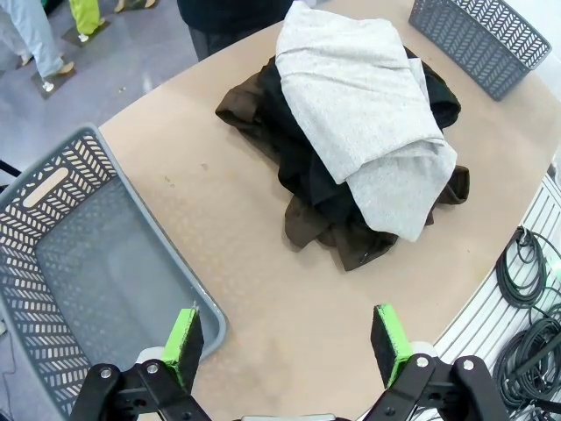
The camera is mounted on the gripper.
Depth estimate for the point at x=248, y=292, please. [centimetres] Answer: 39.9 cm
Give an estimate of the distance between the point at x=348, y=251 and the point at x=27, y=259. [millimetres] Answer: 462 mm
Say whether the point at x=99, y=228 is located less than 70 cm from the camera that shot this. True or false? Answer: true
